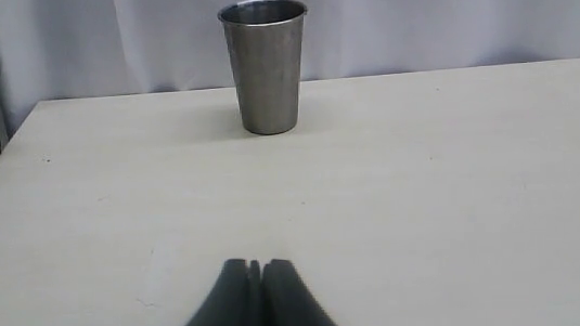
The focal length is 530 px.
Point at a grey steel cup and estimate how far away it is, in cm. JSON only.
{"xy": [263, 65], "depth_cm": 52.7}
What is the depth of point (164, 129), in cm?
60.9
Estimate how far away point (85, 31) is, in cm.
65.1
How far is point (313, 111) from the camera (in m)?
0.619
